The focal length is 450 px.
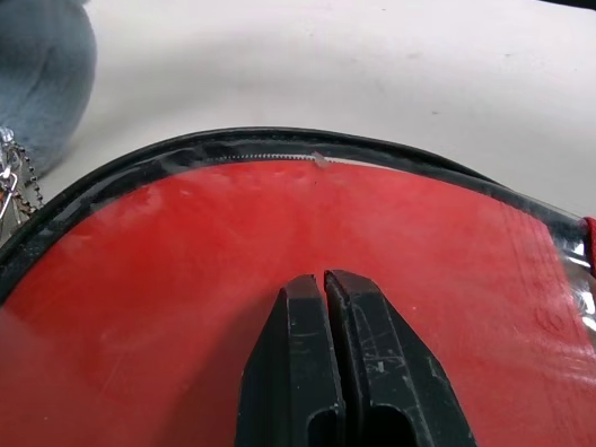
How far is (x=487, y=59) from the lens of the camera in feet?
0.97

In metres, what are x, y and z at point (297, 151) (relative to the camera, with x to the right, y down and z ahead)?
(0.000, -0.024, 0.153)

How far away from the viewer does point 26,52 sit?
0.13 meters

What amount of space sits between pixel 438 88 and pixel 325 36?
0.08m

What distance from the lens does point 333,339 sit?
0.08 m

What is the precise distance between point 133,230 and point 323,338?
7.2 centimetres

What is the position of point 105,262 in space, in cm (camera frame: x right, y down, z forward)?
(-4.9, 1.0, 11.2)

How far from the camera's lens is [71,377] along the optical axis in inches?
3.60

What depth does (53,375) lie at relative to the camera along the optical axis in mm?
91

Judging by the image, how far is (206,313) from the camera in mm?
105

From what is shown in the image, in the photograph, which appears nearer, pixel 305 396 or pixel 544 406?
pixel 305 396

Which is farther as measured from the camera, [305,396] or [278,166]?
[278,166]

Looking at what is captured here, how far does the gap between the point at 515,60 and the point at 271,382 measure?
308 millimetres

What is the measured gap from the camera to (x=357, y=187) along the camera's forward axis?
0.466 ft

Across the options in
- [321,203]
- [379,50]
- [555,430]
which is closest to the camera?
[555,430]

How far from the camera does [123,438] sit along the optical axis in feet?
0.28

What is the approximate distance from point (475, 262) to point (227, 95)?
0.15 meters

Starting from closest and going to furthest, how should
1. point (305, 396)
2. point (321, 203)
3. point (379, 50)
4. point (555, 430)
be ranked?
point (305, 396), point (555, 430), point (321, 203), point (379, 50)

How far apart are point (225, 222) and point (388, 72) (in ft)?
0.58

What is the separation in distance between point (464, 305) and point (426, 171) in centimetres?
5.4

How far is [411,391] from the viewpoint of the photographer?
0.06 meters

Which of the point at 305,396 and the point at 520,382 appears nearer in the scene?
the point at 305,396

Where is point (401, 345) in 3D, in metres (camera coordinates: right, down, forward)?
(0.016, 0.019, 0.070)
